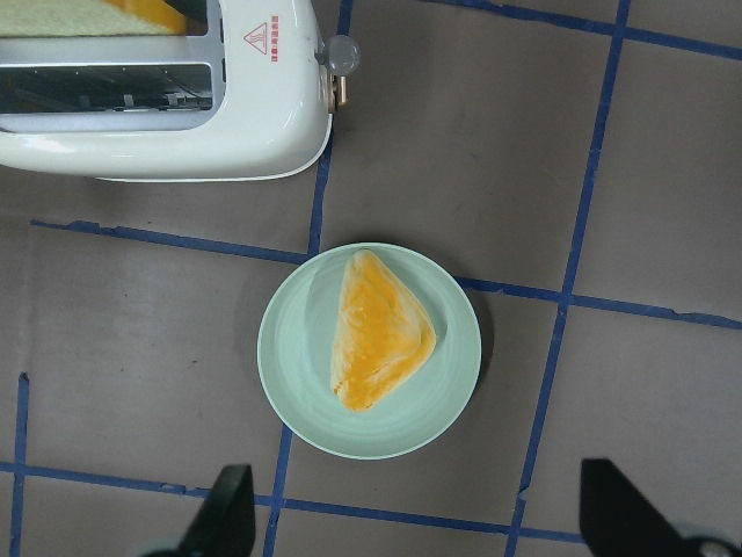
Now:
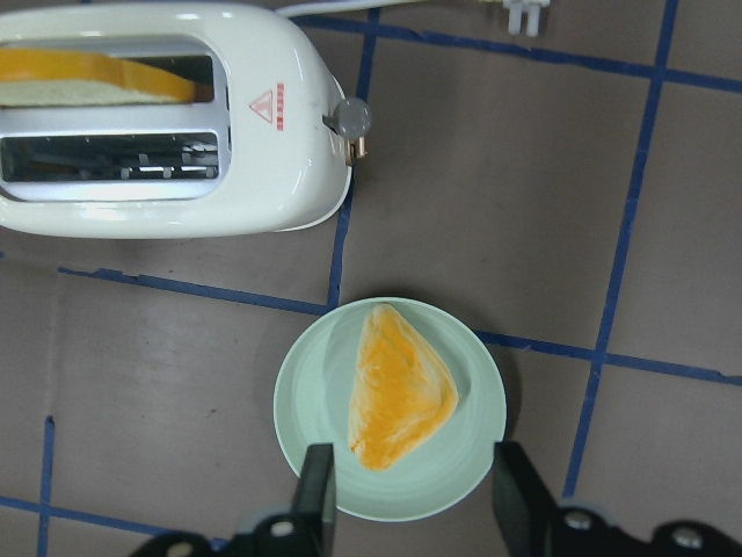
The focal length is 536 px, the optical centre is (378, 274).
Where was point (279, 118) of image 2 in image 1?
[274, 50]
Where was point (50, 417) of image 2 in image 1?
[24, 374]
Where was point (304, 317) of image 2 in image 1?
[284, 266]
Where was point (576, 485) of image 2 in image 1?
[545, 420]
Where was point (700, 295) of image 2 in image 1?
[656, 239]
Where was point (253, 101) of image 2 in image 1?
[247, 33]
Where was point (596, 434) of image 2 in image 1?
[562, 371]
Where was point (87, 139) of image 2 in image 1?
[76, 72]
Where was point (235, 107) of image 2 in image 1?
[231, 38]
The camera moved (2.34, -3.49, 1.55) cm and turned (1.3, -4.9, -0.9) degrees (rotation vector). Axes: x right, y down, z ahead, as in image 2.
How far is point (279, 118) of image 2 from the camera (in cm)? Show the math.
Same point in image 1: (274, 50)
Lens distortion: small
Corrected for the turn = (274, 50) rotated by (-1.3, 4.9, 0.9) degrees = (325, 66)
Disparity in y = 66 − 118 = -52 px
Pixels from centre = 66 − 274 = -208 px
Depth = (focal length × move down − pixels from centre × move ahead) ÷ disparity = (536 × (-3.49) − (-208) × 1.55) ÷ (-52) = (-1870.64 − (-322.4)) ÷ (-52) = -1548.24 ÷ (-52) = 29.8 cm
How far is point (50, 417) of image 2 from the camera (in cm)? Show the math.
Same point in image 1: (24, 374)
Lens distortion: small
Corrected for the turn = (24, 374) rotated by (-1.3, 4.9, 0.9) degrees = (84, 376)
Disparity in y = 376 − 417 = -41 px
Pixels from centre = 376 − 274 = 102 px
Depth = (focal length × move down − pixels from centre × move ahead) ÷ disparity = (536 × (-3.49) − 102 × 1.55) ÷ (-41) = (-1870.64 − 158.1) ÷ (-41) = -2028.74 ÷ (-41) = 49.5 cm
